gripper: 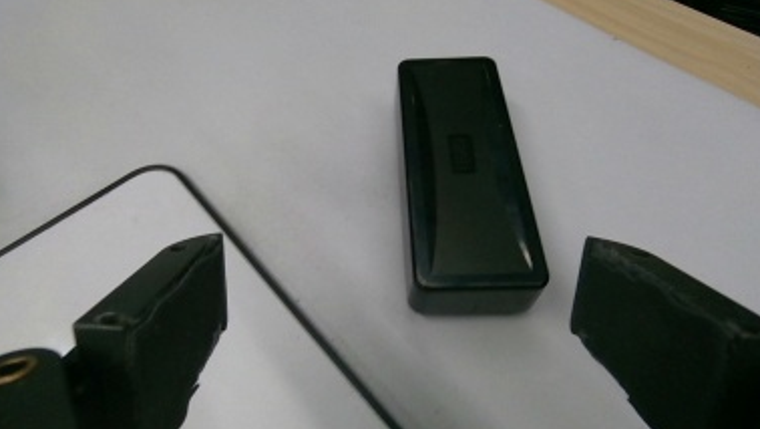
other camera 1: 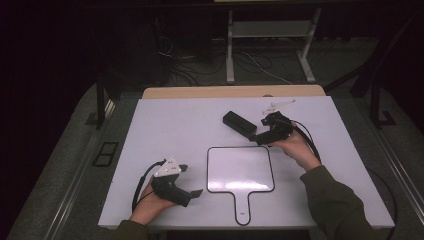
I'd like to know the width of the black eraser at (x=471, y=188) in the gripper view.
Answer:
0.047 m.
